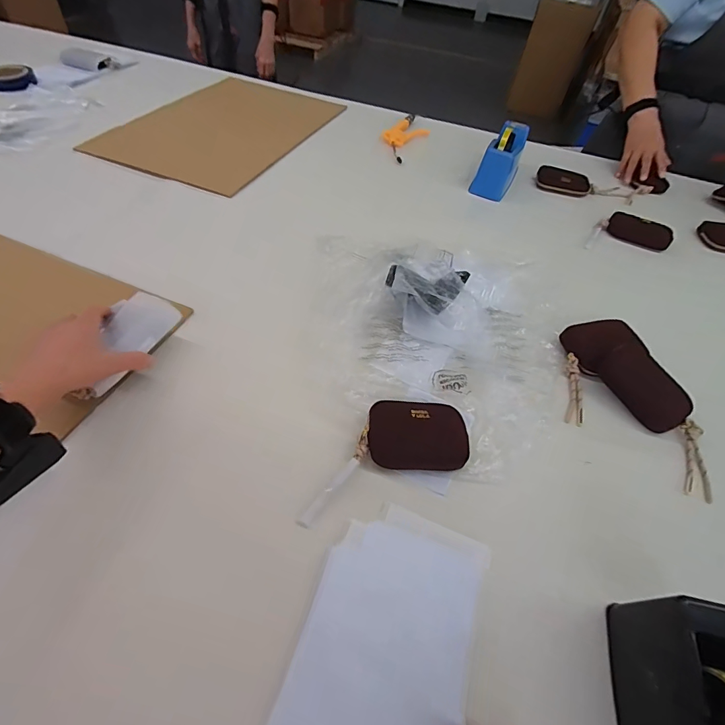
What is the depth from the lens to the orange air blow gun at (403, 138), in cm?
101.5
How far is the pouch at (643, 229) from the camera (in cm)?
80.3
